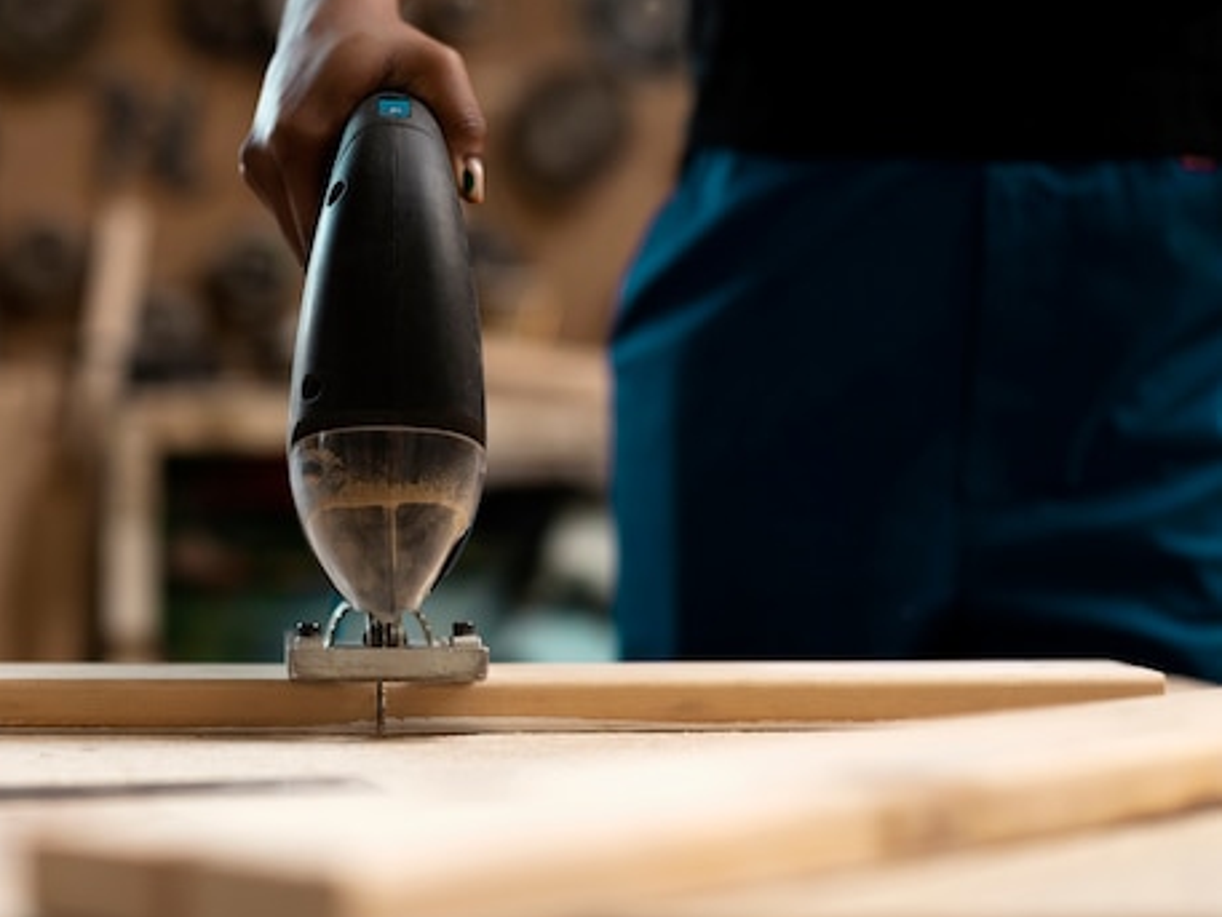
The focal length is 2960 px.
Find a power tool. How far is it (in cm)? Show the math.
Pixel: (389, 405)
Edge pixels: (383, 704), (394, 94)
Size in the image = sqrt((394 - 383)^2 + (704 - 94)^2) = 610 px
Physical size: about 20.9 cm
Distance = focal length * physical size / size in the image = 2960 * 20.9 / 610 = 101.4 cm
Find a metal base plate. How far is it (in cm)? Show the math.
Pixel: (386, 661)
Edge pixels: (287, 661), (487, 661)
Size in the image = 487 - 287 = 200 px
Physical size: about 7.2 cm
Distance = focal length * physical size / size in the image = 2960 * 7.2 / 200 = 106.6 cm
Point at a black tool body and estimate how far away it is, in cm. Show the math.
Pixel: (389, 287)
Edge pixels: (386, 426), (394, 94)
Size in the image = sqrt((394 - 386)^2 + (426 - 94)^2) = 332 px
Physical size: about 11.3 cm
Distance = focal length * physical size / size in the image = 2960 * 11.3 / 332 = 100.7 cm
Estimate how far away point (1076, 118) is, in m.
1.293
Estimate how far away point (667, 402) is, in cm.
136.5
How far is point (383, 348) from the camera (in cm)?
99.6
